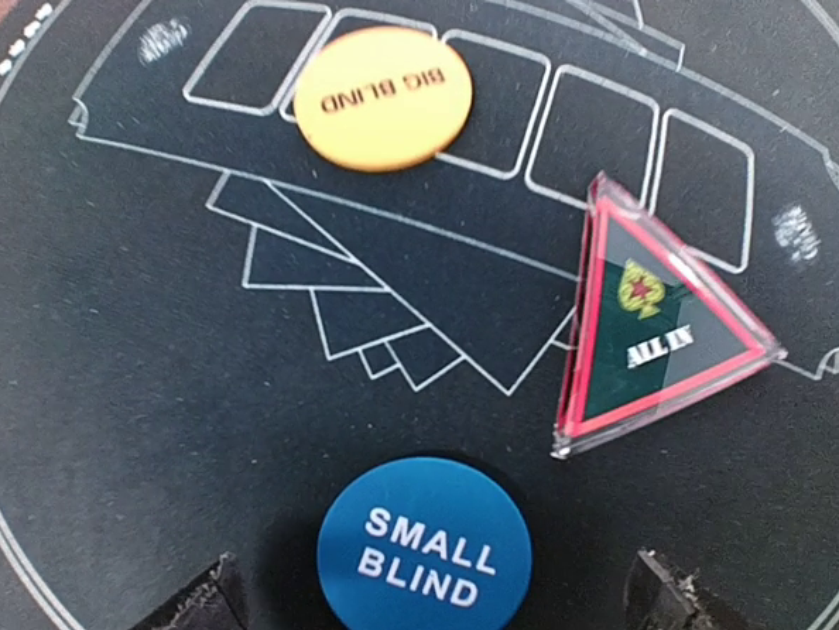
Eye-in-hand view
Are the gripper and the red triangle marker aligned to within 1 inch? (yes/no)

no

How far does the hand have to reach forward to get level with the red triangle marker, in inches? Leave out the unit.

1.4

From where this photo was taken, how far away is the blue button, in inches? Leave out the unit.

3.9

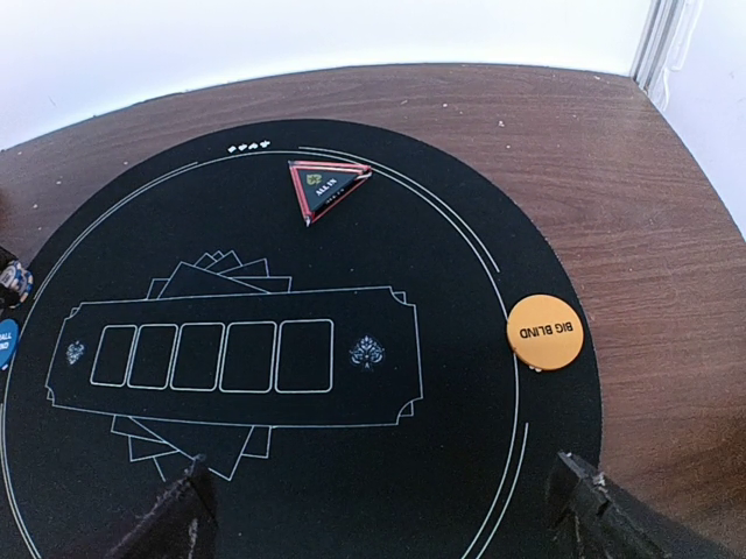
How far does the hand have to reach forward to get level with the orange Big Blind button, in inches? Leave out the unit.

5.0

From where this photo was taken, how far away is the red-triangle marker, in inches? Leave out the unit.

11.5

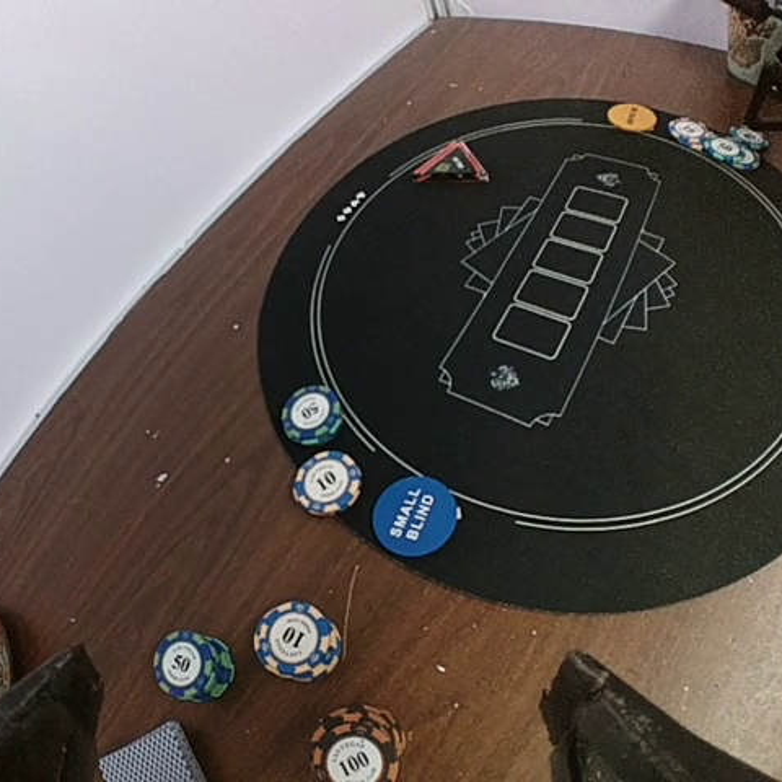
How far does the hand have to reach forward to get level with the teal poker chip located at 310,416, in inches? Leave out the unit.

10.3

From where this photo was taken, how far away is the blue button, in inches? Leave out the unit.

12.0

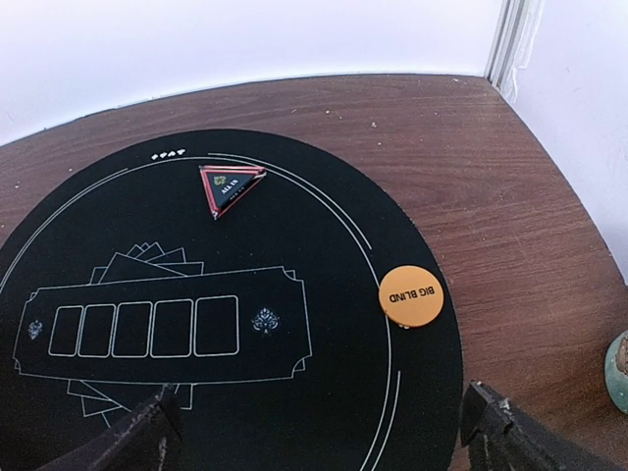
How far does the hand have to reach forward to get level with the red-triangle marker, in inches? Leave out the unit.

9.0

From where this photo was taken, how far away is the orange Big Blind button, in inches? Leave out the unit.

9.2

